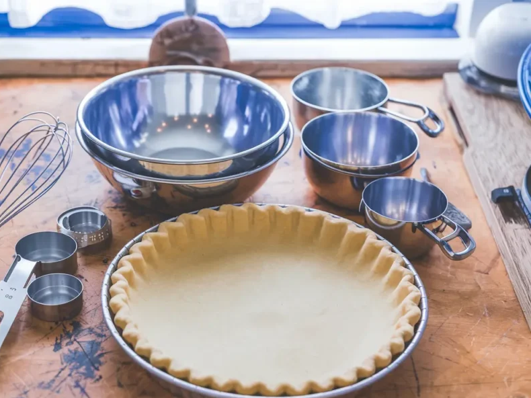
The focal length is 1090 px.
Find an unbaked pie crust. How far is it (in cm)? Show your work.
Pixel: (264, 300)
Edges: (112, 292), (418, 308)
Size in pixels = √((418 - 112)² + (308 - 292)²) = 306 px
Actual size ≈ 24.7 cm
Depth = focal length × actual size / size in pixels = 1090 × 24.7 / 306 = 88.0 cm
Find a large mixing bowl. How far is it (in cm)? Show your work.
Pixel: (184, 189)
Edges: (109, 182), (267, 178)
Size in pixels = √((267 - 109)² + (182 - 178)²) = 158 px
Actual size ≈ 13.6 cm
Depth = focal length × actual size / size in pixels = 1090 × 13.6 / 158 = 93.8 cm
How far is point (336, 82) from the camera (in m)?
1.149
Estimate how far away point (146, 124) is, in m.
1.078
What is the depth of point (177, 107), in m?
1.085
